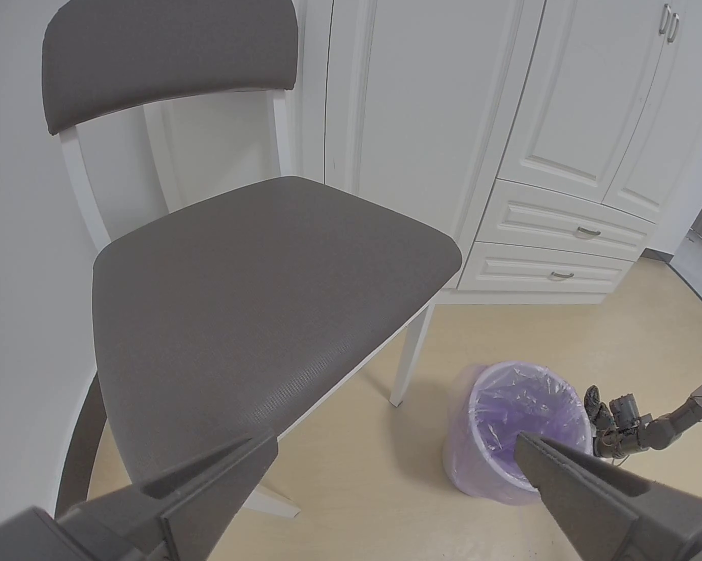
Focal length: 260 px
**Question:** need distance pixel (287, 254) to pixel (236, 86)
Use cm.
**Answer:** My estimate is 31.3 centimeters.

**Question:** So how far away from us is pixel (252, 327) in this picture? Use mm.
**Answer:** Approximately 198 millimeters.

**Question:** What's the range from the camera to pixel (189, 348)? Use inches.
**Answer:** 7.1 inches from the camera.

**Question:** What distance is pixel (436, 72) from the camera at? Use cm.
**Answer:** The depth is 42.1 centimeters.

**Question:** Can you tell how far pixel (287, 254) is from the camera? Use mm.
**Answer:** Depth: 274 millimeters.

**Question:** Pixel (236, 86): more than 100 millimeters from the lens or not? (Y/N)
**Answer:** Y

